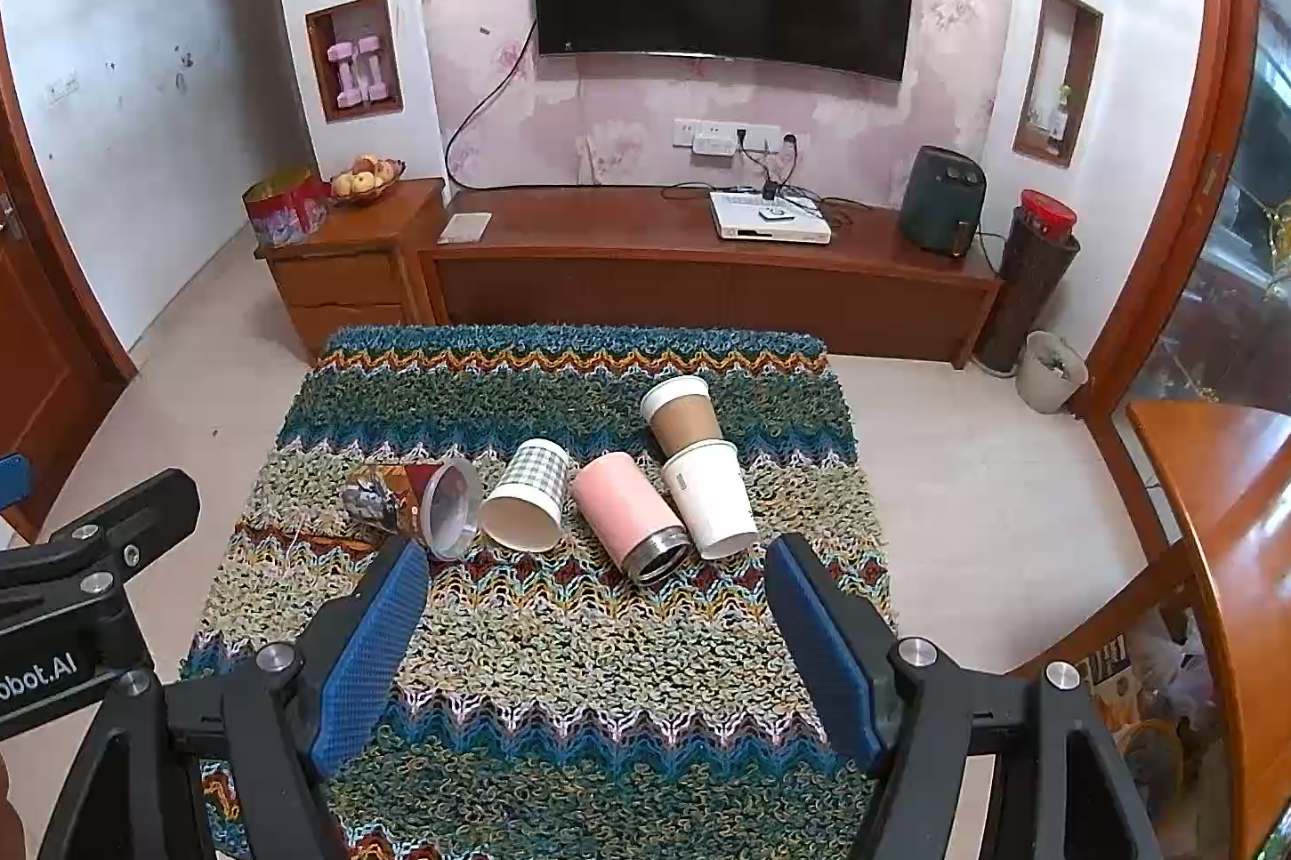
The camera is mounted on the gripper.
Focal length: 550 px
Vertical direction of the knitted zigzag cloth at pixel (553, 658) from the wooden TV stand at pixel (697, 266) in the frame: down
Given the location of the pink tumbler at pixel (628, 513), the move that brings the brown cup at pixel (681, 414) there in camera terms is 52 mm to the left, 76 mm down and 68 mm back.
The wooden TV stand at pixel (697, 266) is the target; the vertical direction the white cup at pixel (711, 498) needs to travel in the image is up.
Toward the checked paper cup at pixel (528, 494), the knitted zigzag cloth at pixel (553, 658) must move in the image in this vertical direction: up.
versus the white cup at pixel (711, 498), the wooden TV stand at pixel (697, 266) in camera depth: farther
